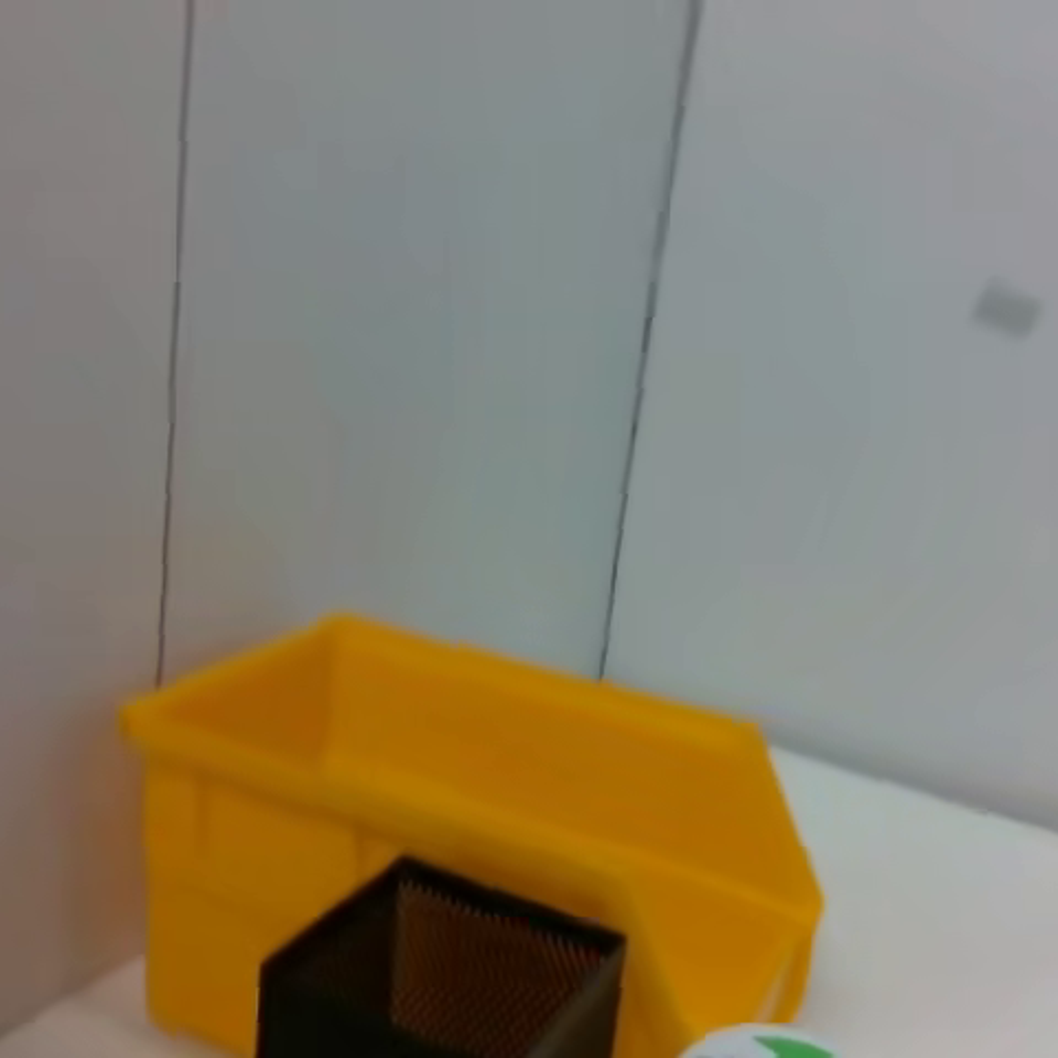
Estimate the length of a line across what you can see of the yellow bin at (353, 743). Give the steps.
Physical span ≈ 23.7 cm
Edges: (145, 835), (796, 839)
Span in the image = √((796 - 145)² + (839 - 835)²) = 651 px
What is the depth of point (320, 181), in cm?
51.8
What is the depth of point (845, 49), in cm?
75.0
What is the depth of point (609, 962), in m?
0.352
